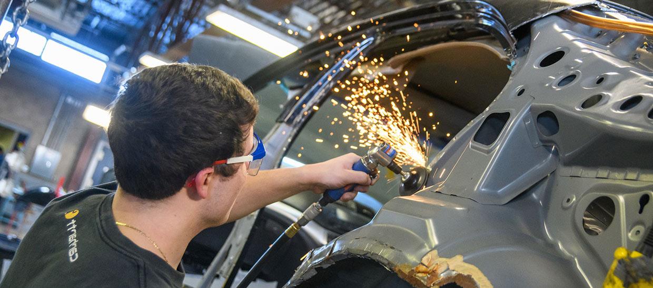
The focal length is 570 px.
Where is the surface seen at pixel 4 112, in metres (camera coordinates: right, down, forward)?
(-10.01, -0.97, 17.64)

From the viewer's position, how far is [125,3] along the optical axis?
1630cm

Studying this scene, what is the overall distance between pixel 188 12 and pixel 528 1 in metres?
11.3

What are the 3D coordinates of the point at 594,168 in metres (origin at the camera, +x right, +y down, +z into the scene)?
(0.54, 0.05, 1.14)

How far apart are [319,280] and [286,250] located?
3.40 feet

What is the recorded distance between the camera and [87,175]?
755 inches

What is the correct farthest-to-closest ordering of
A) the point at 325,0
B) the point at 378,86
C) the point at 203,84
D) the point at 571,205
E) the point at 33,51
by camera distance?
the point at 33,51 → the point at 325,0 → the point at 378,86 → the point at 203,84 → the point at 571,205

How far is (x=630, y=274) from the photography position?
2.99 ft

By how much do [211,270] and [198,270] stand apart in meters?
0.89

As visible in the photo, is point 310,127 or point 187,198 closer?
point 187,198

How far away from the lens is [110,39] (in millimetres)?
20781

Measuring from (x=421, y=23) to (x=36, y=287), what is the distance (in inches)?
62.5

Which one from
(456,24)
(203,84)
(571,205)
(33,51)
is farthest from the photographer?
(33,51)

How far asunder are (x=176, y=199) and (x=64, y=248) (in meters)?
0.28

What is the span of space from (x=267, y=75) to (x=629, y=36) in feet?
7.88

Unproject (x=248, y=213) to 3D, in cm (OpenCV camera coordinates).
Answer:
(-28, 25, 204)

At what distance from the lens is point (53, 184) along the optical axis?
17.5m

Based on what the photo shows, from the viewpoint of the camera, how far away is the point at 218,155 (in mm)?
1438

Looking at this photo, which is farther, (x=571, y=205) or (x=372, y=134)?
(x=372, y=134)

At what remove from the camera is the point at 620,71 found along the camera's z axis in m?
1.22

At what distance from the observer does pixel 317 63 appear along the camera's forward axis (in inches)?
115

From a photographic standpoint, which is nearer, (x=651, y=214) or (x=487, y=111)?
(x=651, y=214)

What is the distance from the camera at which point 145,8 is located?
1656 cm
